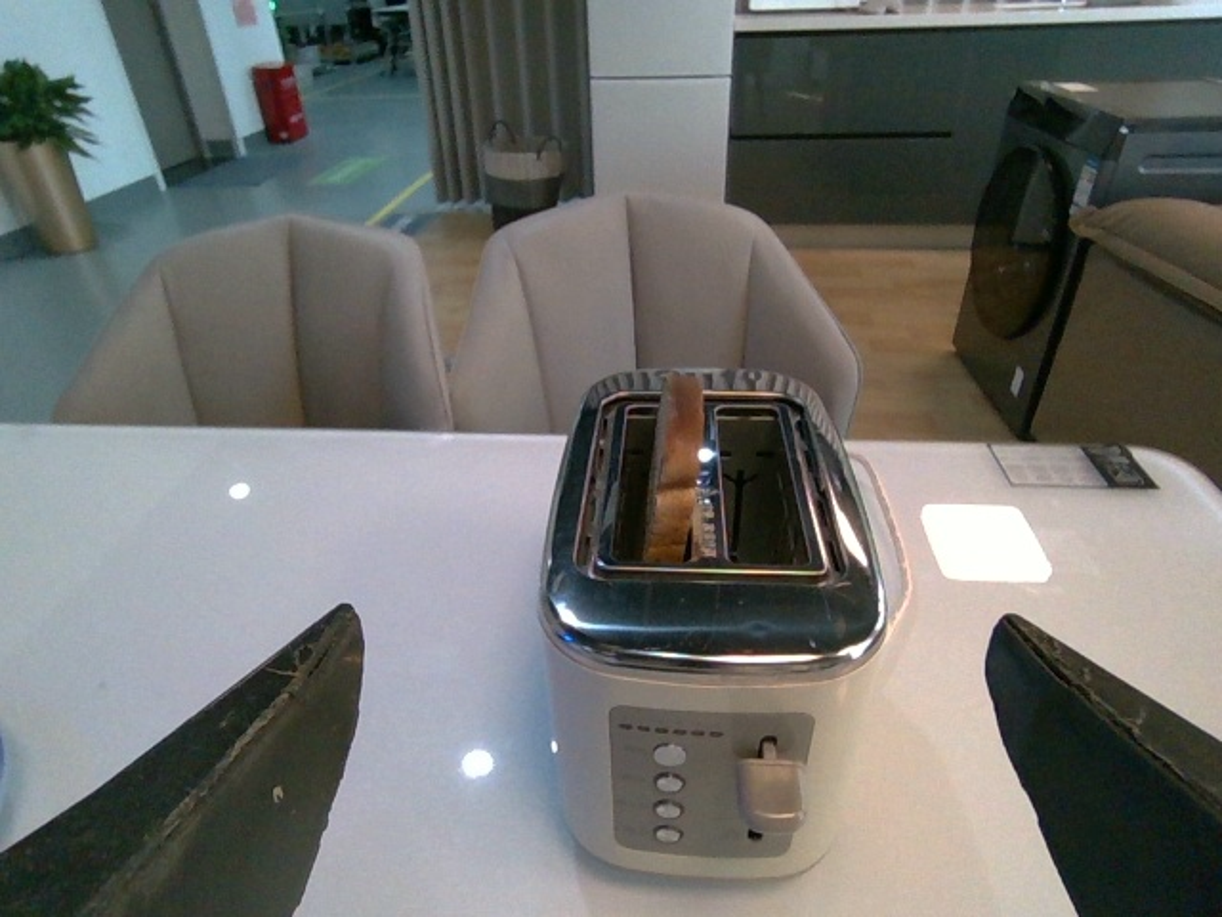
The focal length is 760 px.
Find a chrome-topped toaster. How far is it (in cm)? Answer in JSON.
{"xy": [711, 669], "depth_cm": 29.6}
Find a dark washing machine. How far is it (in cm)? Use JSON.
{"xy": [1096, 144], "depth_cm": 181.8}
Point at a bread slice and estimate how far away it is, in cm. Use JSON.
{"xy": [680, 415], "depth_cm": 37.9}
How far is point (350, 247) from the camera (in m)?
0.893
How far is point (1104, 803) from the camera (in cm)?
7.9
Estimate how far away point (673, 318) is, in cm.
95.6
